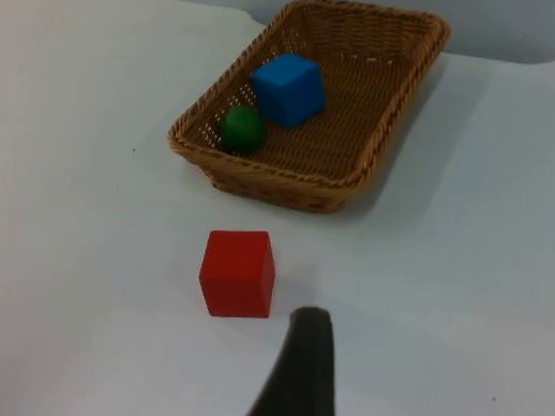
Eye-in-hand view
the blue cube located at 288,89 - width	3in
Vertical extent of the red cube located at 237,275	2in
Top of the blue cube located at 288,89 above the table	3in
